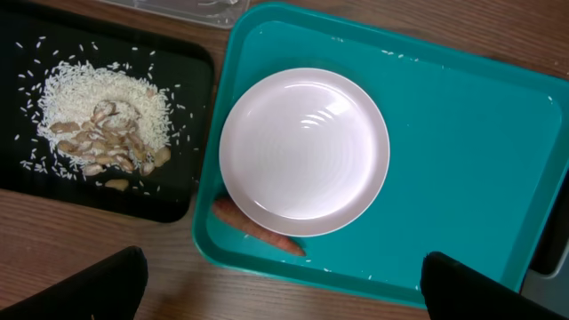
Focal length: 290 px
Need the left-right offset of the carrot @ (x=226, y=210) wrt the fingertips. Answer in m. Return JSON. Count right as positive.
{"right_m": -0.066}
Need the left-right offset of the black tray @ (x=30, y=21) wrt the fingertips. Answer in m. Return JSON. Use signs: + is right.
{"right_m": -0.267}
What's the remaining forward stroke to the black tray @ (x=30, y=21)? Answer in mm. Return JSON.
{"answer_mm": 262}
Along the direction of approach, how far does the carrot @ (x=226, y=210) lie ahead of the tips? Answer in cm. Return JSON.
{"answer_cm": 19.5}
